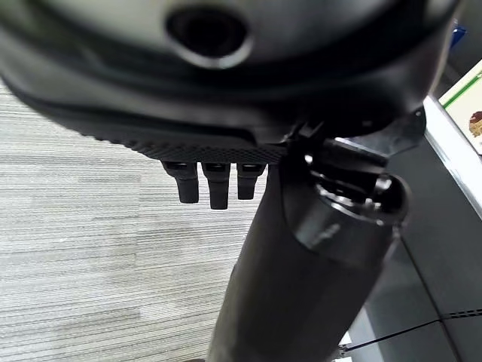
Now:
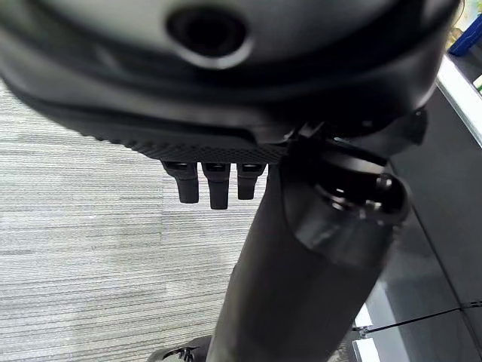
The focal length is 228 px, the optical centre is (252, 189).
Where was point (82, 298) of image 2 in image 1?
[50, 327]
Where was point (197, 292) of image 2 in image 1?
[174, 315]
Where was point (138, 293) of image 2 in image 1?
[110, 320]
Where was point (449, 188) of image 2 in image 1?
[422, 200]
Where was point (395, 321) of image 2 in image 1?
[374, 337]
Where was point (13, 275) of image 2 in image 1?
out of view
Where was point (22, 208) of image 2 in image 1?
out of view
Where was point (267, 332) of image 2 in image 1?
on the gripper
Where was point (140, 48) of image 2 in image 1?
on the gripper
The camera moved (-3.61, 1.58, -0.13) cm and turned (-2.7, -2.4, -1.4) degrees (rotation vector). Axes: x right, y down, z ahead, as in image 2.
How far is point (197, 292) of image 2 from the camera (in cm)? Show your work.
In image 1: (174, 315)
Lens distortion: small
Without the rotation = (174, 315) rotated by (2.7, 2.4, 1.4) degrees = (183, 298)
Disparity in x = 183 − 197 = -14 px
Pixels from centre = 183 − 252 = -69 px
Depth = (focal length × move right − pixels from centre × move ahead) / disparity = (228 × (-3.61) − (-69) × (-0.13)) / (-14) = (-823.08 − 8.97) / (-14) = -832.05 / (-14) = 59.4 cm
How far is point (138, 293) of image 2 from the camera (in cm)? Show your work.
In image 1: (110, 320)
Lens distortion: small
Without the rotation = (110, 320) rotated by (2.7, 2.4, 1.4) degrees = (123, 300)
Disparity in x = 123 − 138 = -15 px
Pixels from centre = 123 − 252 = -129 px
Depth = (focal length × move right − pixels from centre × move ahead) / disparity = (228 × (-3.61) − (-129) × (-0.13)) / (-15) = (-823.08 − 16.77) / (-15) = -839.85 / (-15) = 56.0 cm
